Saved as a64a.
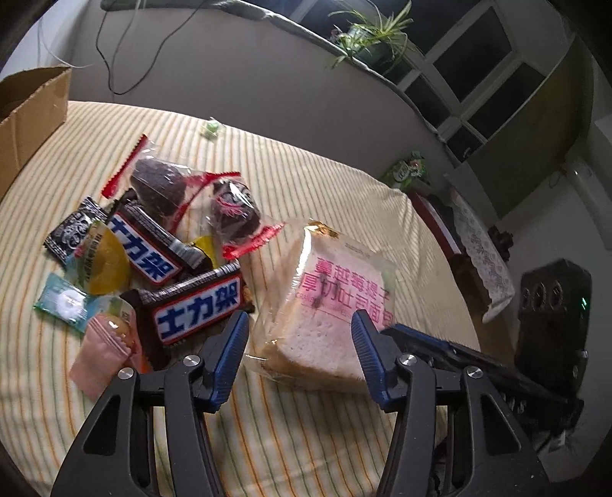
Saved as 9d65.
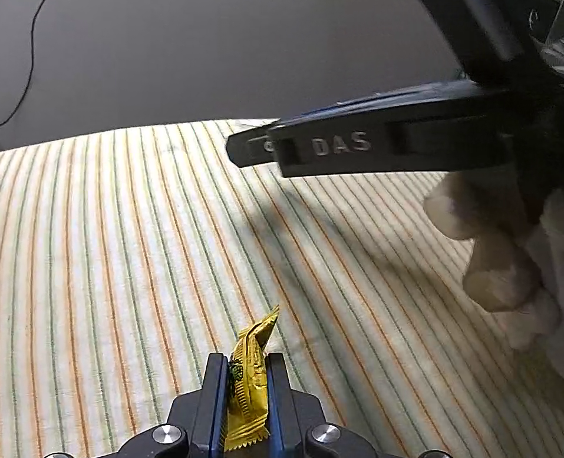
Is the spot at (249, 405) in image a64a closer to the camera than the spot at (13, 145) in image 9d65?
yes
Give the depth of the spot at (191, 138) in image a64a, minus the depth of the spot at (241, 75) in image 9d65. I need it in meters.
-0.377 m
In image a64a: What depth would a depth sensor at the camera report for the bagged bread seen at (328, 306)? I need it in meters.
0.135 m
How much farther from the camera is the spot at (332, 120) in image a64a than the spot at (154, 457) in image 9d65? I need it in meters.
0.581 m
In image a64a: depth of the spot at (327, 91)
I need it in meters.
0.549 m
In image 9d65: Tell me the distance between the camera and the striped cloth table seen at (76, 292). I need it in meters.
0.139 m
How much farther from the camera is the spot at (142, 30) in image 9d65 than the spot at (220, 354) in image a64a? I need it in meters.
0.379 m
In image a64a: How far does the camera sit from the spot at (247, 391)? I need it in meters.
0.115 m
